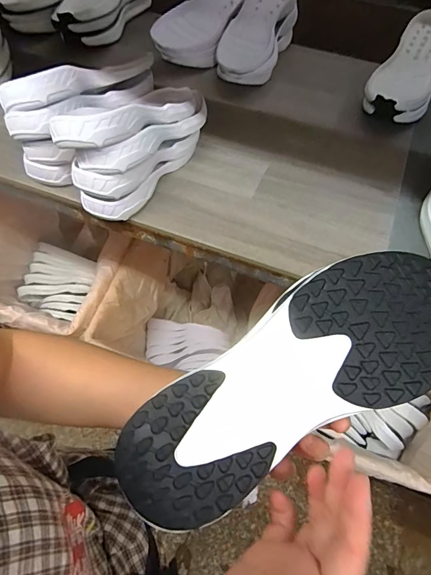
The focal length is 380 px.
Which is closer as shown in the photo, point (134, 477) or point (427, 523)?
point (134, 477)

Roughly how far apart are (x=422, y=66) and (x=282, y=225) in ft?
1.515

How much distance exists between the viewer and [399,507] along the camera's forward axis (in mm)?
1161

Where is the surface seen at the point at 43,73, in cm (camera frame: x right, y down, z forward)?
(-22.3, -27.6, 50.7)

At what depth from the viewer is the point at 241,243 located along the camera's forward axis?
21.22 inches

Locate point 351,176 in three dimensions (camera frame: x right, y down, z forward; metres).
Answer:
(0.229, -0.185, 0.638)

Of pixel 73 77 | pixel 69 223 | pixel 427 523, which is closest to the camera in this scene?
pixel 73 77

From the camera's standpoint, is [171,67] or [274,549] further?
[171,67]

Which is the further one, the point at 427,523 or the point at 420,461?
the point at 427,523

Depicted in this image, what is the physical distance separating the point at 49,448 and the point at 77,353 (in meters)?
0.087

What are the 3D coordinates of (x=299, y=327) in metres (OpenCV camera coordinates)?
(0.059, 0.029, 0.263)

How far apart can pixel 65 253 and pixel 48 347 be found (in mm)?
1094

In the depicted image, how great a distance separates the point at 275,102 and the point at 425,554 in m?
1.305

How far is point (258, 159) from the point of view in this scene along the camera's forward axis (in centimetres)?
64.7

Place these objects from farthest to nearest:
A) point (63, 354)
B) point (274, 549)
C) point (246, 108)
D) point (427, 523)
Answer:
point (427, 523), point (246, 108), point (63, 354), point (274, 549)

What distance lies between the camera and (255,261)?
524 mm

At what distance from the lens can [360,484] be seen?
0.684 ft

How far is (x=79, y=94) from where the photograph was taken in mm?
558

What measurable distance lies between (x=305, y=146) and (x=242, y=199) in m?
0.203

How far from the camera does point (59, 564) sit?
22.4 cm

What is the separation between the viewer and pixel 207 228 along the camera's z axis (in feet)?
1.810

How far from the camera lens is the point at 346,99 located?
0.745m

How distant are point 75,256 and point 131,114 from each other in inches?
38.76
